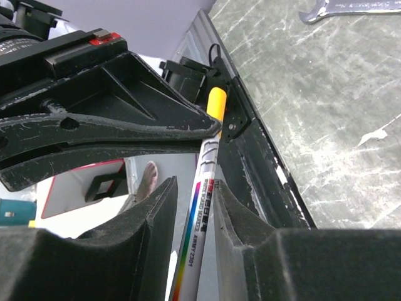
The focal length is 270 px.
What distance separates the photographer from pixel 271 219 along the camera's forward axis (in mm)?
420

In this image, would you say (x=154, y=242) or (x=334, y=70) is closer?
(x=154, y=242)

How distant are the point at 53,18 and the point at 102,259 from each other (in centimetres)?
51.2

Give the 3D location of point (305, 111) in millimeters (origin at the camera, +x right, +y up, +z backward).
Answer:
(155, 58, -400)

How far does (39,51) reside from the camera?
149 mm

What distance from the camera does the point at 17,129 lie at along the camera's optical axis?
0.433 feet

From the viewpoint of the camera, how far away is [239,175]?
487 mm

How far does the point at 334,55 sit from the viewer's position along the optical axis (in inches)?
14.67

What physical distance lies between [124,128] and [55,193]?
106.6 centimetres

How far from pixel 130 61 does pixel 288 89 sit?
1.039ft

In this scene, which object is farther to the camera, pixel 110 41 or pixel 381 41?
pixel 381 41

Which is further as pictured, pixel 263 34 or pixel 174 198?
pixel 263 34

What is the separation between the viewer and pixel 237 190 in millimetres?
485

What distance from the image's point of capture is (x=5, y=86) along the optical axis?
0.475ft

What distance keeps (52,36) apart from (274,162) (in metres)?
0.415

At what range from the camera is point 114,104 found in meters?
0.165

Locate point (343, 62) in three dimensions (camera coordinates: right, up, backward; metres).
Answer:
(0.193, 0.117, -0.359)
